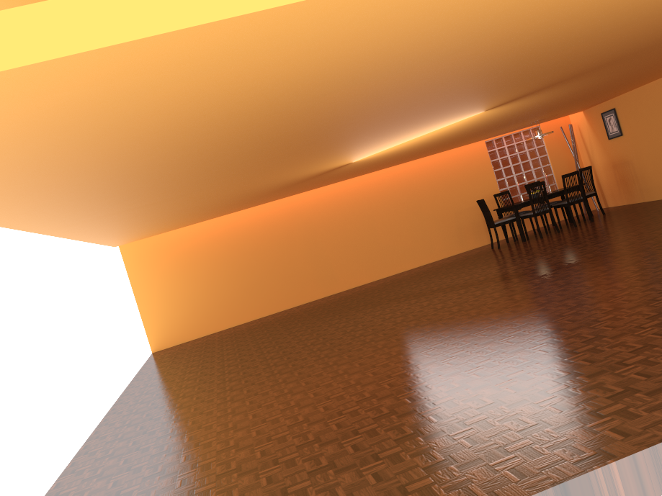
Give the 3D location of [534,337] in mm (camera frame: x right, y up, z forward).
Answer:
(1274, -558, 3987)

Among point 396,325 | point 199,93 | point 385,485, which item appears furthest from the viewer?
point 396,325

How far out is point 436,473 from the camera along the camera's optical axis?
2450 mm

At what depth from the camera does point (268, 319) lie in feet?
31.7

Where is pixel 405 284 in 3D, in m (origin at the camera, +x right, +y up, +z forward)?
(1.03, -0.51, 8.79)

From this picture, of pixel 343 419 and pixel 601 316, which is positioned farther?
pixel 601 316

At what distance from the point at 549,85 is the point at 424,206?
4.94 metres

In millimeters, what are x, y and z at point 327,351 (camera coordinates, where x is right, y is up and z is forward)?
(-32, -913, 5629)

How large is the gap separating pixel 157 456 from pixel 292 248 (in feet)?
21.8

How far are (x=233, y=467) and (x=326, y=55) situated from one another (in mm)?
2068

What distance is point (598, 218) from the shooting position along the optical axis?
9713mm

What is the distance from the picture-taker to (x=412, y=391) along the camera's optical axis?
143 inches

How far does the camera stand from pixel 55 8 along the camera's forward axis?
72.8 inches

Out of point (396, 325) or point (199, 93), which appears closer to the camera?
point (199, 93)

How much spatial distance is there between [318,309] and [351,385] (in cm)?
487

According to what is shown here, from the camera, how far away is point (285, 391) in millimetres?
4602

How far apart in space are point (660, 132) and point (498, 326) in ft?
20.8

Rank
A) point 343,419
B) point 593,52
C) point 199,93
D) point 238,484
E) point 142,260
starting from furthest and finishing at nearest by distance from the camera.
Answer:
point 142,260 → point 593,52 → point 343,419 → point 238,484 → point 199,93

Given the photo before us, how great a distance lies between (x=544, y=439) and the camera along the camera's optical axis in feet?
8.05

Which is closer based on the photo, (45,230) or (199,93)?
(199,93)

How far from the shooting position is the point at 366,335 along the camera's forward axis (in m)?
5.86

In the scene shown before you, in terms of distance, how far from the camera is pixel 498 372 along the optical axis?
3491mm

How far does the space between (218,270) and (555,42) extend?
722 centimetres
